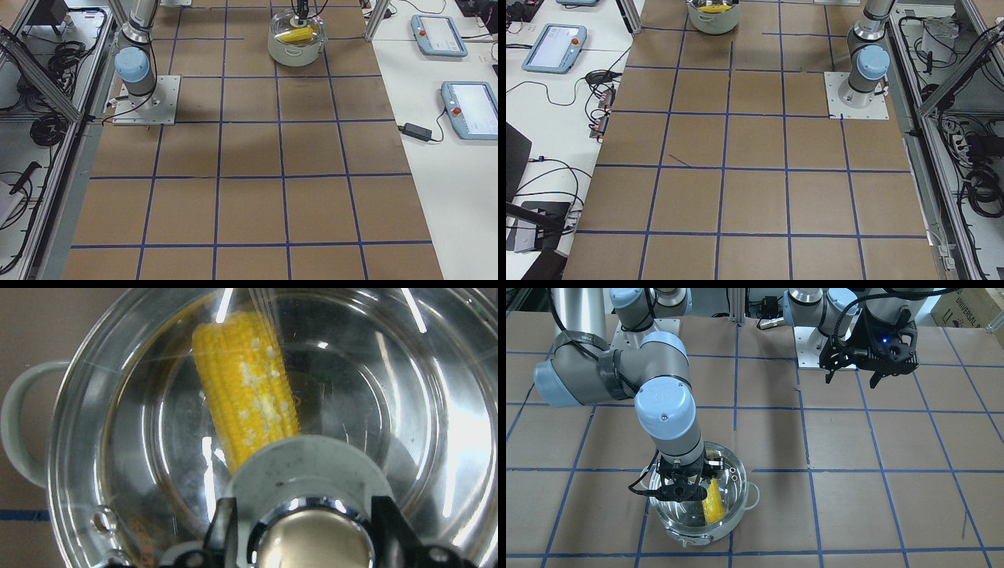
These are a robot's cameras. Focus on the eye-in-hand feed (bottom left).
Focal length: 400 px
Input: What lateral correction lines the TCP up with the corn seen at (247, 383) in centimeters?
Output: 2.7 to the left
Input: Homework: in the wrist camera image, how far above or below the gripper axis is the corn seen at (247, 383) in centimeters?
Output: 4.6 up
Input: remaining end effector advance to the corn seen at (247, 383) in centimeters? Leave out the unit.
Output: 6.8
